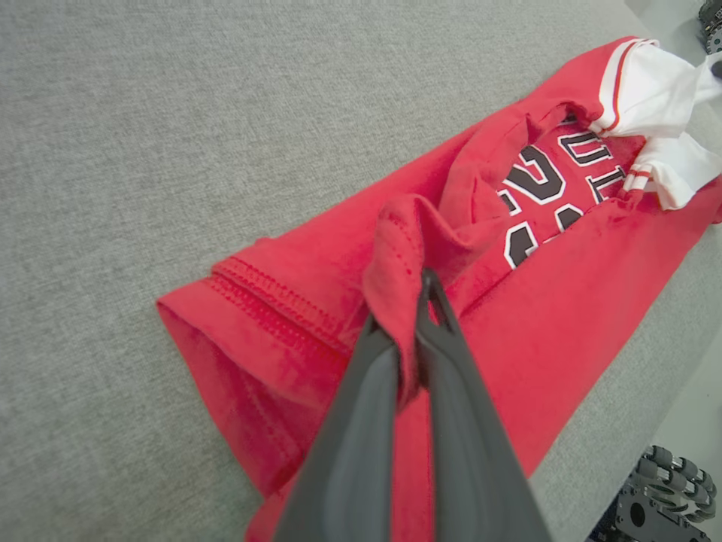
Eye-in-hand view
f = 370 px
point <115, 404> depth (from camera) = 11.8 cm.
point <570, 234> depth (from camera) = 19.9 cm.
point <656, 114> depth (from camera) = 23.4 cm.
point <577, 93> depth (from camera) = 23.2 cm.
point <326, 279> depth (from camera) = 13.1 cm.
